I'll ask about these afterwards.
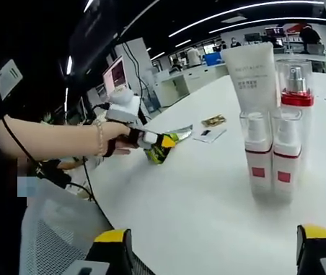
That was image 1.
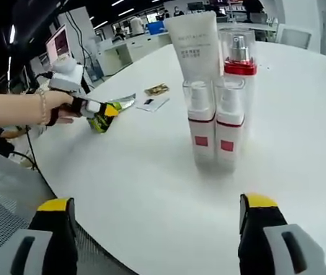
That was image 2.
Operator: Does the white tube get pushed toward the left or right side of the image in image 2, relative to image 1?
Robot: left
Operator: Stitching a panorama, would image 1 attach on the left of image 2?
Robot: yes
